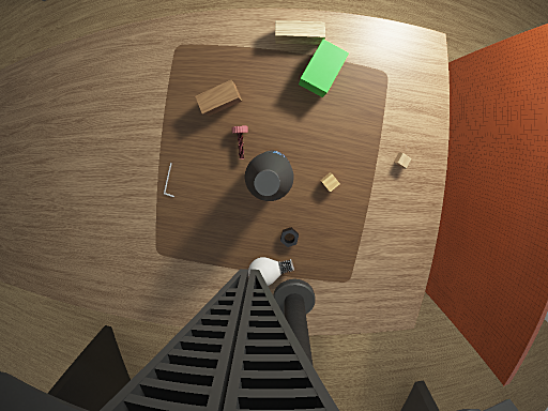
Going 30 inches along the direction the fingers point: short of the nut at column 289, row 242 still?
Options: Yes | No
No

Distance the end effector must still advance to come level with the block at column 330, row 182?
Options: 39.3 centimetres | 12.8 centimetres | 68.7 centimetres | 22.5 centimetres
39.3 centimetres

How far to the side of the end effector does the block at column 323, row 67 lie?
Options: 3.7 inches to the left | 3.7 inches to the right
3.7 inches to the right

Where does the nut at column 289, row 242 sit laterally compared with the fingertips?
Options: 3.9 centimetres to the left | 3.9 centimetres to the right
3.9 centimetres to the right

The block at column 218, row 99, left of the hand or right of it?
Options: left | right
left

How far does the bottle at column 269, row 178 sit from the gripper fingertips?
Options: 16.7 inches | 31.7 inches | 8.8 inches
8.8 inches

